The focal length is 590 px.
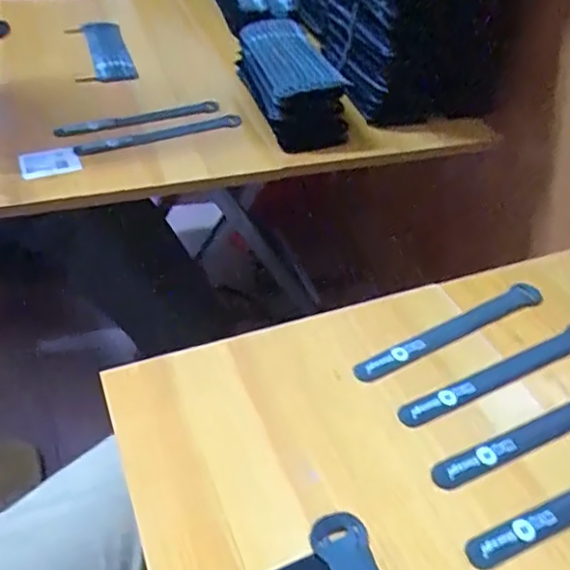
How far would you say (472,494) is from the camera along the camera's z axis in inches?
15.26

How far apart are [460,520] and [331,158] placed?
0.431 metres

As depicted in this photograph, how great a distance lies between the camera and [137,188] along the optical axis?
0.621m

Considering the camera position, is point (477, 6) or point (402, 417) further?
point (477, 6)

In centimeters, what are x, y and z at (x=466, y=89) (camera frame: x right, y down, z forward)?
(23.1, -25.0, 75.9)

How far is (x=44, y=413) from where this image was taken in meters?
1.029

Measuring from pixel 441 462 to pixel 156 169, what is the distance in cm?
40.2

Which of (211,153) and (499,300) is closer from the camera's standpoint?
(499,300)

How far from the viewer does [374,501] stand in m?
0.379

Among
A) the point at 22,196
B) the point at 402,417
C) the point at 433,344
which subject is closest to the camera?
the point at 402,417

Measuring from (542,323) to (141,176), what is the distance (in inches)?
16.07

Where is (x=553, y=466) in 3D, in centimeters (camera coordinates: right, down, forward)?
(18.4, 12.4, 40.8)

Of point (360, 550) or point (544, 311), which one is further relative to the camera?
point (544, 311)

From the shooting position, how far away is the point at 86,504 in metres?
0.408

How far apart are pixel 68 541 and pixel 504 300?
396 millimetres

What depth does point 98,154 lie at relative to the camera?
0.667 m

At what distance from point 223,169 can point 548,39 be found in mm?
423

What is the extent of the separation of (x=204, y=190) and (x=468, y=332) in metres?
0.326

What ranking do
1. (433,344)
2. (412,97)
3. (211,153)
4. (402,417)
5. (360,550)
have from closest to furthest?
(360,550) < (402,417) < (433,344) < (211,153) < (412,97)

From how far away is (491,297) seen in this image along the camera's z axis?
1.731 feet

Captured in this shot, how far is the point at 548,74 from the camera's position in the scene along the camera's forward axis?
74.3 cm

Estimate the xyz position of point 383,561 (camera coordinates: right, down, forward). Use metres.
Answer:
(0.058, 0.165, 0.354)

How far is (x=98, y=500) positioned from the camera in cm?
40.9
